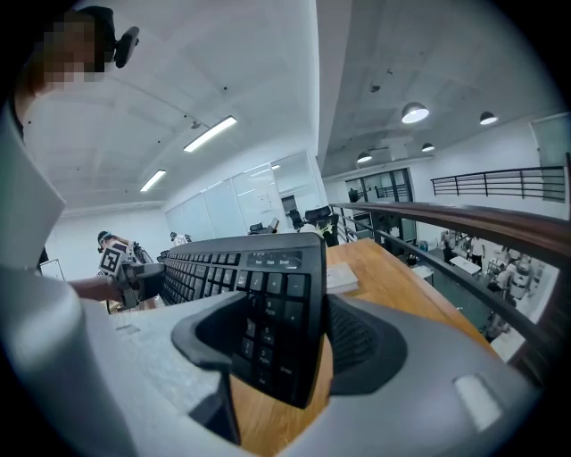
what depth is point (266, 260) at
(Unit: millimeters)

approx. 113 millimeters

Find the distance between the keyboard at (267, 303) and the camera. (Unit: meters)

approx. 0.099 meters

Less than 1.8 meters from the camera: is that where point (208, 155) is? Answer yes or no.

no

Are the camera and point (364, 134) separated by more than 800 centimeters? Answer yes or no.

no

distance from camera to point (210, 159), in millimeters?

approx. 3285 millimeters

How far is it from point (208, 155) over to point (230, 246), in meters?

approx. 4.221 meters

